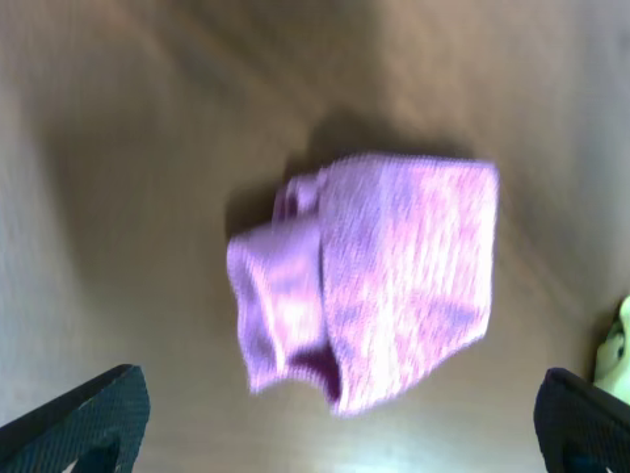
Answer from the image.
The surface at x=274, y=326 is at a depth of 18 cm.
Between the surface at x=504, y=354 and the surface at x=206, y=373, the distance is 27 cm.
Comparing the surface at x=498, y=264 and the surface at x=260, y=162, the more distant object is the surface at x=498, y=264.
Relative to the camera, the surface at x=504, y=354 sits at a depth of 36 cm.
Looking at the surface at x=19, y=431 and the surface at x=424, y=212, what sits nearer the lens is the surface at x=19, y=431.
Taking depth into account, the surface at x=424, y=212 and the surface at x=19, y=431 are 17 cm apart.
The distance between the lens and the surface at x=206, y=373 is 20 cm.
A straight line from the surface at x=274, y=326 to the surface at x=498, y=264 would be 22 cm long.
